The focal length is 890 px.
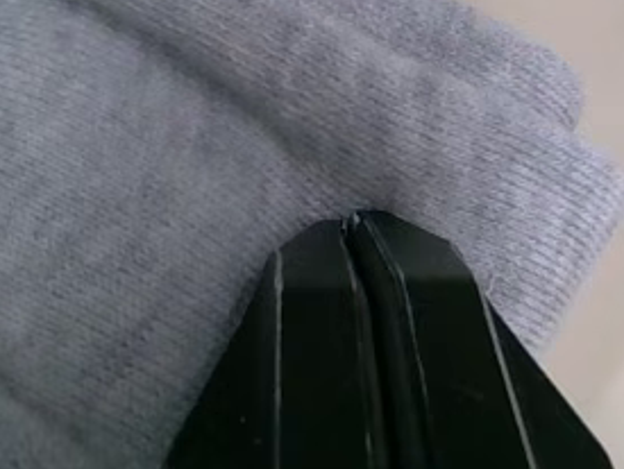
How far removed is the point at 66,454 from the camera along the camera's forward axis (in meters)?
0.077

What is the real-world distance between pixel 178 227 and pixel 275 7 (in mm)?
26

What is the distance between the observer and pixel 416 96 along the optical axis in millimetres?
93

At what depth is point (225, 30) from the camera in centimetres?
9.4

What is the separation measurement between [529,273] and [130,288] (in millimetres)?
41

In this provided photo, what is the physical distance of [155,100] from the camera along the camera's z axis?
3.77 inches

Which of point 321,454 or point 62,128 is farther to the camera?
point 62,128

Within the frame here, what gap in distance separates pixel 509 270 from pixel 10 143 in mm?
53

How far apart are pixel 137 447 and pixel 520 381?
0.038m

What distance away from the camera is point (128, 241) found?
9.1 cm

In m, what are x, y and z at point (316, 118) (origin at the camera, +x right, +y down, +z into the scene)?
(0.000, -0.012, 0.094)

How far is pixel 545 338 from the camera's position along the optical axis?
9.3 centimetres

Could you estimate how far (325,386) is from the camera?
65 millimetres

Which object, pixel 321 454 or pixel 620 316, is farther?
pixel 620 316

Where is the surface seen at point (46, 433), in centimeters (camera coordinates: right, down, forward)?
(-2.3, 1.7, 7.7)

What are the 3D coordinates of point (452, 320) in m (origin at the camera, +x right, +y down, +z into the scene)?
(0.011, 0.007, 0.071)

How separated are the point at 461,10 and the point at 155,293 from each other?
0.150 ft

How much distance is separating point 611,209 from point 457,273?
0.084 ft

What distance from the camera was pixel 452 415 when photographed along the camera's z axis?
0.064 meters

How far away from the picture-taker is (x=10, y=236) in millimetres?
88
